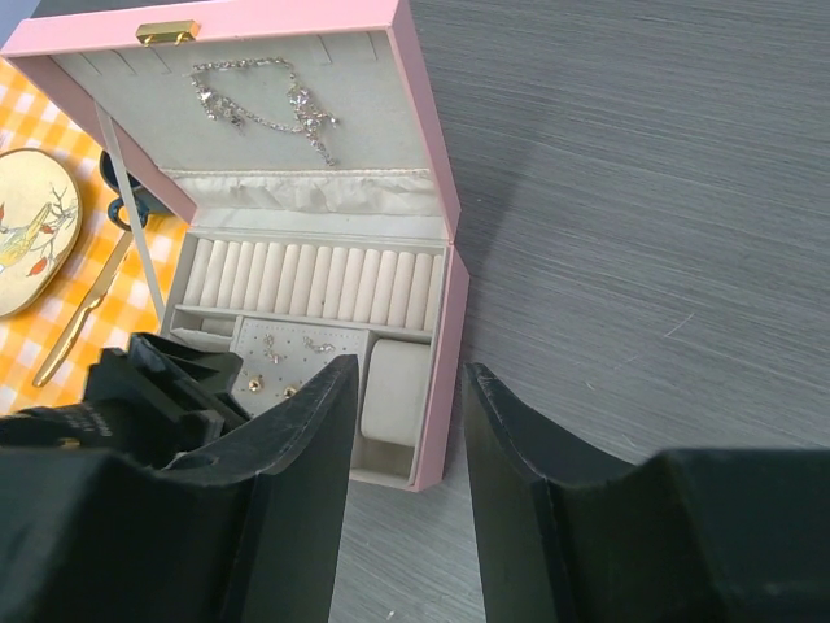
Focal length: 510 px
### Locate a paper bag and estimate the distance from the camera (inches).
I can't find the paper bag in this picture.

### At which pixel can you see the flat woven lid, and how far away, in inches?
No flat woven lid in view, so I can't say.

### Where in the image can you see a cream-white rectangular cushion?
(396, 390)

